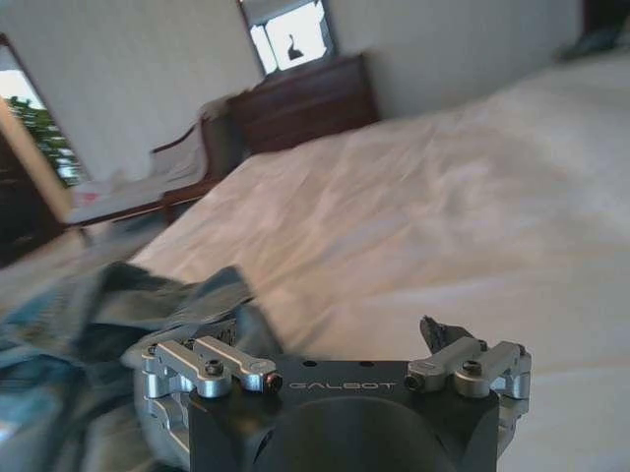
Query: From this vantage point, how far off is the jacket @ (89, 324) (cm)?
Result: It's about 43.1cm away.
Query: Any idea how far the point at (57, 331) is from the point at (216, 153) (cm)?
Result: Best guess: 298.6cm.
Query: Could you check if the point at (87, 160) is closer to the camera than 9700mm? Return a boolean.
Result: true
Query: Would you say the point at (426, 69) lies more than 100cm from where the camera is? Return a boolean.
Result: true
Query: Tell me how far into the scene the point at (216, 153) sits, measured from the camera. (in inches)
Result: The depth is 127.4in.
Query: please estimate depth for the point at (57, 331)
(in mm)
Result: The depth is 411mm.
